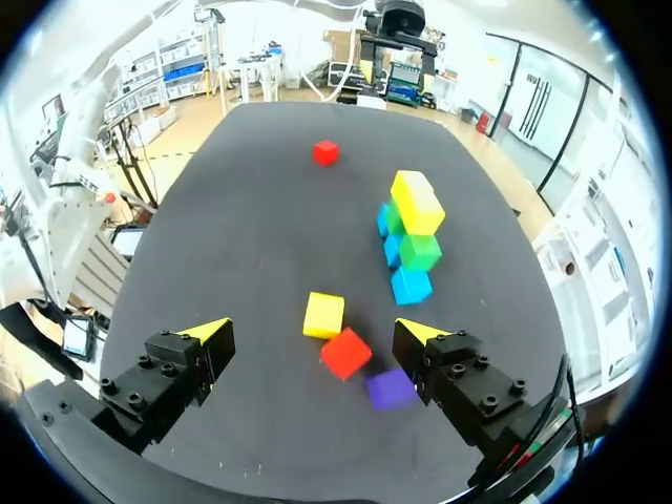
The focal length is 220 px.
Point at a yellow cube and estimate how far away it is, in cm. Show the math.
Pixel: (322, 322)
Edges: (305, 312), (341, 319)
Apparent size = sqrt((341 - 305)^2 + (319 - 312)^2) = 37 px
True size: about 3.0 cm
Depth = focal length * true size / apparent size = 220 * 3.0 / 37 = 17.8 cm
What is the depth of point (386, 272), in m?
0.24
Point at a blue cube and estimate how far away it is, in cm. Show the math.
Pixel: (393, 242)
Edges: (391, 267), (393, 235)
Apparent size = sqrt((393 - 391)^2 + (267 - 235)^2) = 32 px
True size: about 3.5 cm
Depth = focal length * true size / apparent size = 220 * 3.5 / 32 = 24.1 cm
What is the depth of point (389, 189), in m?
0.33
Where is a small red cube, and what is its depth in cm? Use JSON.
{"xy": [347, 352], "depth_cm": 15.7}
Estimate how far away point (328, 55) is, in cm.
277.4
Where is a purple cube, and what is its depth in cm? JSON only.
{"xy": [391, 389], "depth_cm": 14.0}
